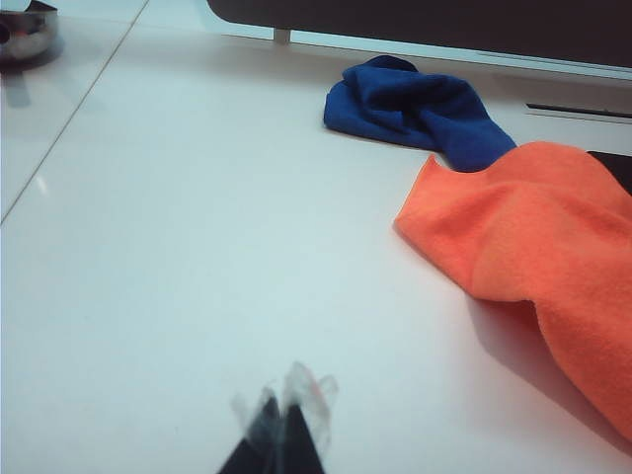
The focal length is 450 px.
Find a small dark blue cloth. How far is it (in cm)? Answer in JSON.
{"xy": [415, 104], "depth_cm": 48.2}
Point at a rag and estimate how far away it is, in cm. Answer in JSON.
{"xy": [539, 248], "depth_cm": 27.1}
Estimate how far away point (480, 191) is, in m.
0.335
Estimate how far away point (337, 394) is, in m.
0.258
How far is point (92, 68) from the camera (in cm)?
50.6
